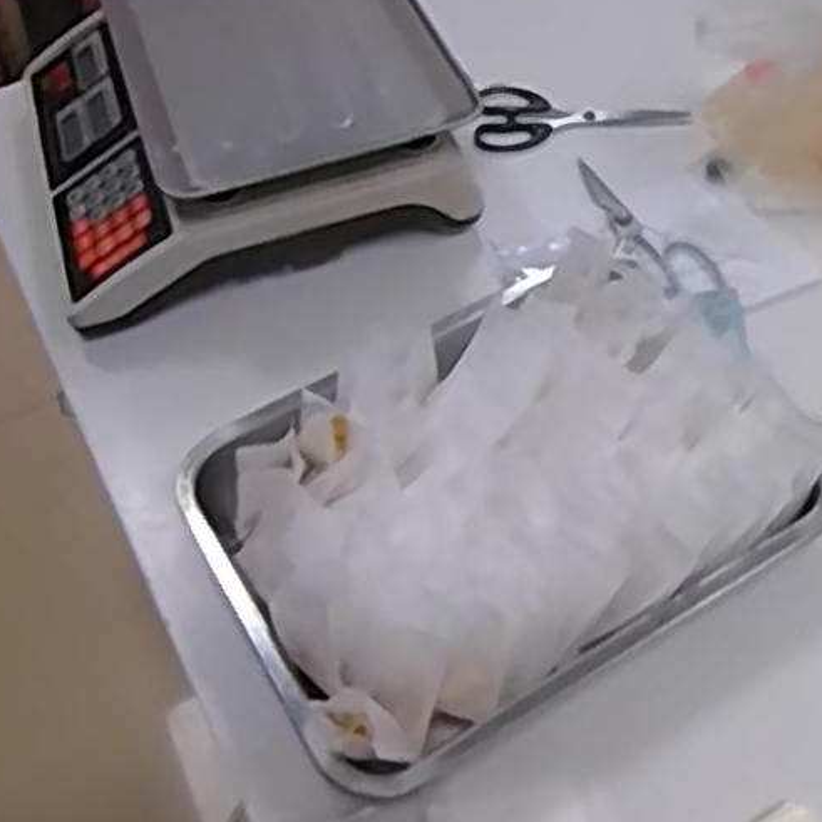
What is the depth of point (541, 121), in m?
0.97
